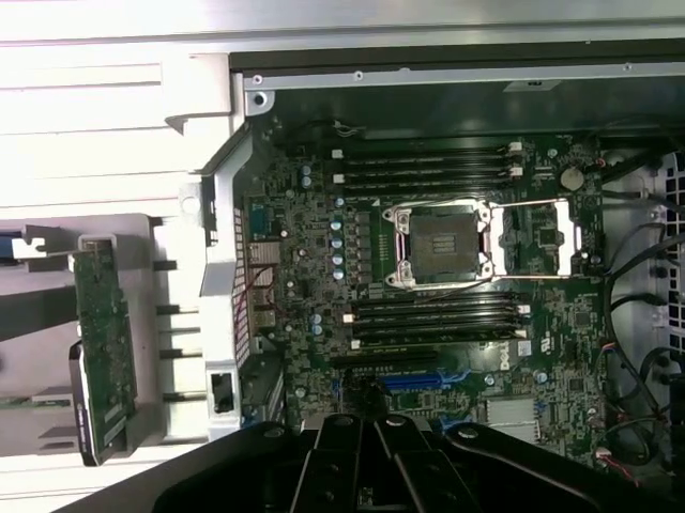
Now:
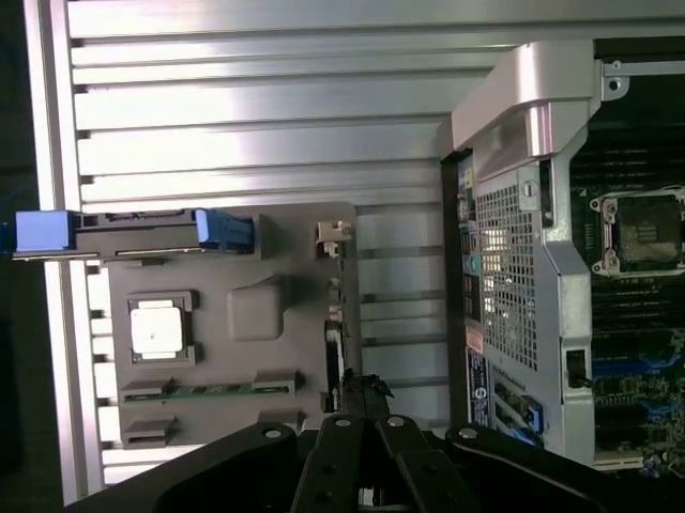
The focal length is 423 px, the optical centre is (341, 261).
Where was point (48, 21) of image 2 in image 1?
out of view
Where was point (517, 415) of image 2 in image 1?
hidden
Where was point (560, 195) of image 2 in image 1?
[224, 213]
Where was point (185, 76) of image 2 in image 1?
out of view
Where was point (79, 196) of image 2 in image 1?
out of view
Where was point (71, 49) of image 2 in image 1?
out of view
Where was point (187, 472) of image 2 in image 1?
on the gripper
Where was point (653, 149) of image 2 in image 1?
[448, 157]
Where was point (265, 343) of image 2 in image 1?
[61, 355]
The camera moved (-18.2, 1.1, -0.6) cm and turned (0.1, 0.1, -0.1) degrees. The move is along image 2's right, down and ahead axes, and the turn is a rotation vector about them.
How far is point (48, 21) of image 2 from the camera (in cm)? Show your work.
In image 1: out of view, so can't triangulate
Estimated depth ≈ 36.8 cm
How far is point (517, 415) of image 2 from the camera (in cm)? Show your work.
In image 1: hidden, so can't triangulate
Estimated depth ≈ 29.3 cm
